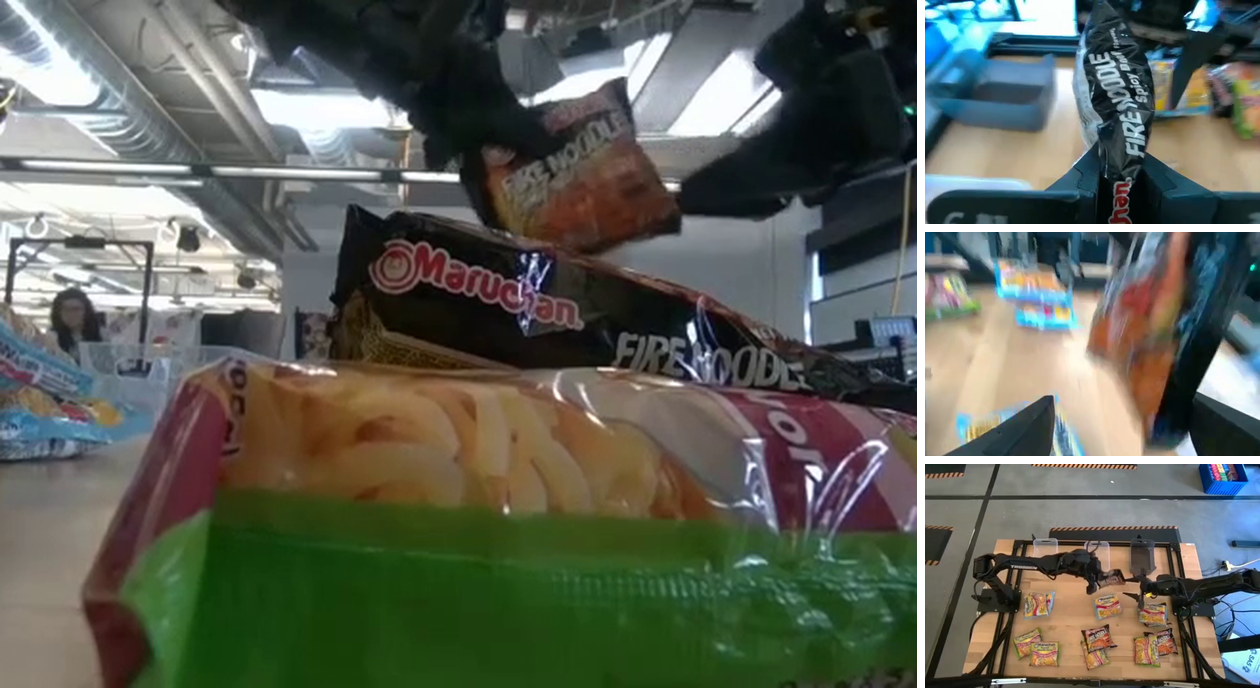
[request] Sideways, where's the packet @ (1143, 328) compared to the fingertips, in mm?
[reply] right by 10
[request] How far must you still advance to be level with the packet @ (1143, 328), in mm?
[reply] 5
